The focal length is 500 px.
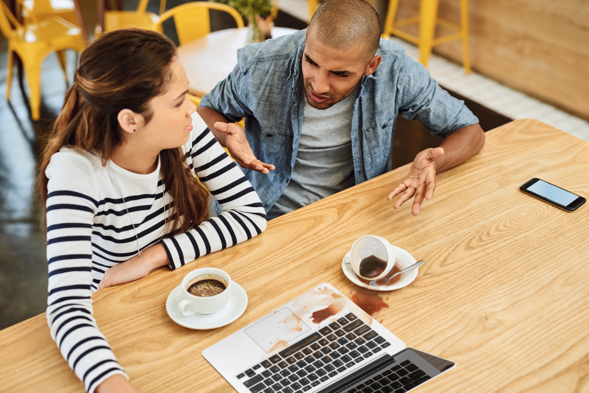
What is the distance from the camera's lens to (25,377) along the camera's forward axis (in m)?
0.89

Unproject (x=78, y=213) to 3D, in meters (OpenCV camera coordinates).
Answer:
(-0.44, 0.04, 1.02)

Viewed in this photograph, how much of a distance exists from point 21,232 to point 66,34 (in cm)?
158

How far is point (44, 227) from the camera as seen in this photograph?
1169 millimetres

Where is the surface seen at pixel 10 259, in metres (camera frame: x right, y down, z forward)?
(-1.40, 0.31, 2.45)

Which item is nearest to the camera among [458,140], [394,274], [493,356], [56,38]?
[493,356]

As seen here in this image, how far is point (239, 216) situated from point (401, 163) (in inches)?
84.2

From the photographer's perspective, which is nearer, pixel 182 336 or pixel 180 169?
pixel 182 336

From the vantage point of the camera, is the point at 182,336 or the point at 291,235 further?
the point at 291,235

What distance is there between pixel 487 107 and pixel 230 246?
3.10 meters

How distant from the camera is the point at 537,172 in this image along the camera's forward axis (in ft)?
4.80

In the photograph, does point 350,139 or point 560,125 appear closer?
point 350,139

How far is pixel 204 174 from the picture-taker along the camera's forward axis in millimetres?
1313

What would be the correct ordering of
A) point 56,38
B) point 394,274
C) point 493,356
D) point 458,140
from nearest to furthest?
point 493,356 → point 394,274 → point 458,140 → point 56,38

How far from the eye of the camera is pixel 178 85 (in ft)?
3.50

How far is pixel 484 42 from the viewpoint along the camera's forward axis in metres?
4.07

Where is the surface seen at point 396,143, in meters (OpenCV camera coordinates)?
(0.70, -0.36, 3.39)

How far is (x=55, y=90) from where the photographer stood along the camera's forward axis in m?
3.94

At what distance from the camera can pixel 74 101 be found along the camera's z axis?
1.07 metres

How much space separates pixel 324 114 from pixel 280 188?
0.30 metres

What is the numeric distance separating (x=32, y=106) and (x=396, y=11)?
3.34 m

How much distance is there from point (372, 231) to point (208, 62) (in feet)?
4.94

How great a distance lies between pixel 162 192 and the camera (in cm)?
126
